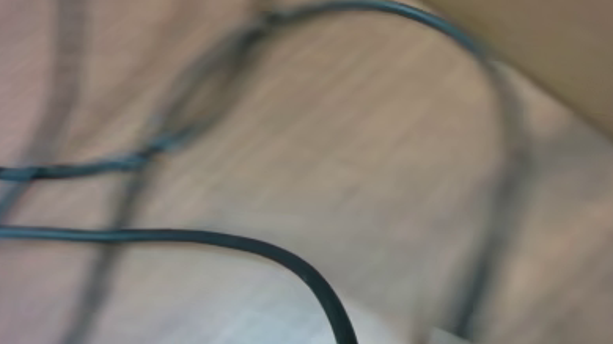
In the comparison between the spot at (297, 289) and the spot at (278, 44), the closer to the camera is the spot at (297, 289).
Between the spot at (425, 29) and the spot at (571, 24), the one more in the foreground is the spot at (571, 24).
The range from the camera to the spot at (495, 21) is 17.4 cm.
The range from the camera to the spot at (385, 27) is 20.2 cm.
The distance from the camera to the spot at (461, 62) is 18.9 cm.
